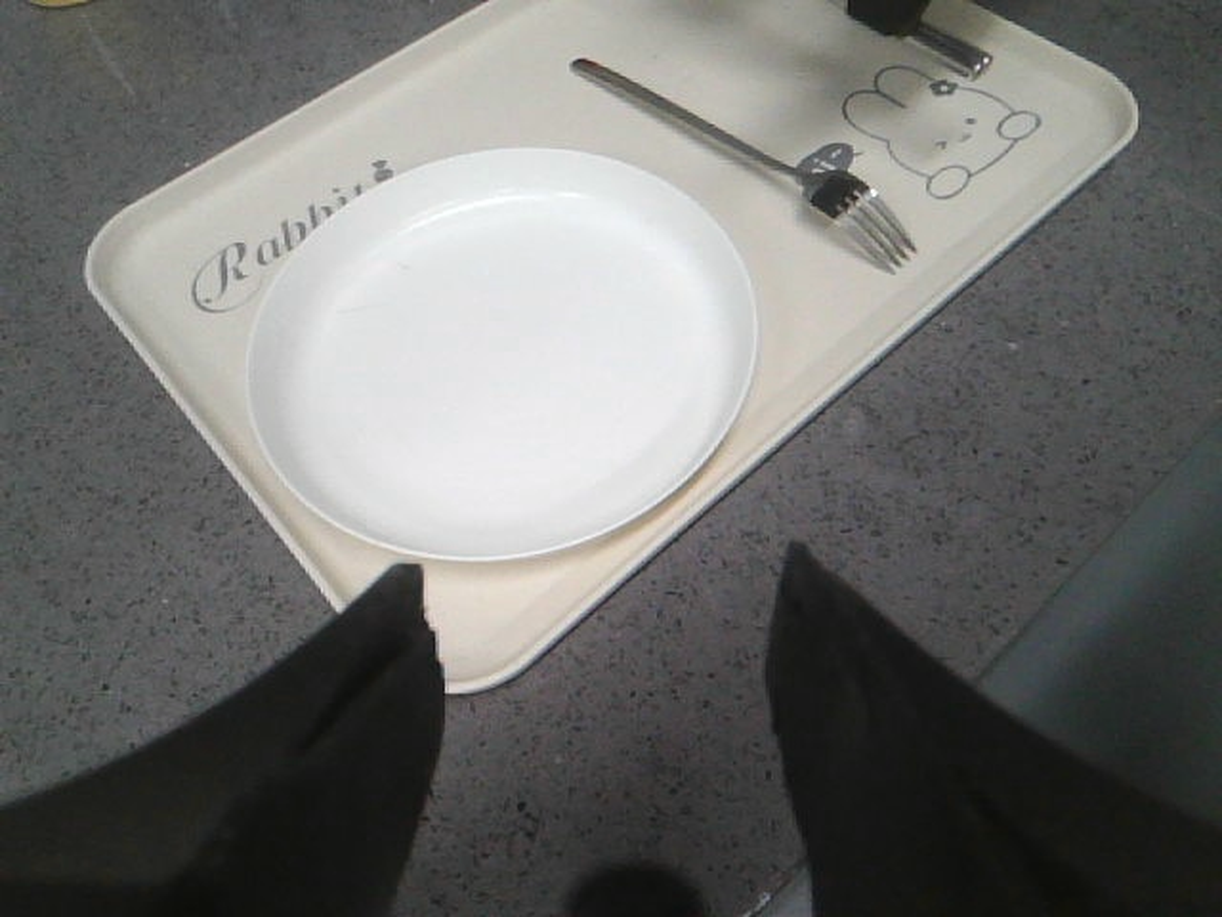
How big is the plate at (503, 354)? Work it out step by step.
Actual size ~ 18.3 cm
Opposite edges: (249, 354), (755, 354)
Size in pixels = 755 - 249 = 506 px
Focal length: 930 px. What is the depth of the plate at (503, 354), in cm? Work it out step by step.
Depth = focal length * actual size / size in pixels = 930 * 18.3 / 506 = 33.6 cm
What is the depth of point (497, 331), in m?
0.359
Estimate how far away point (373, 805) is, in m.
0.091
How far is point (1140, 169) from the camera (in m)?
0.387
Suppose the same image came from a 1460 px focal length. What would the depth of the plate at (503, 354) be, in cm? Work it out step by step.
Depth = focal length * actual size / size in pixels = 1460 * 18.3 / 506 = 52.8 cm
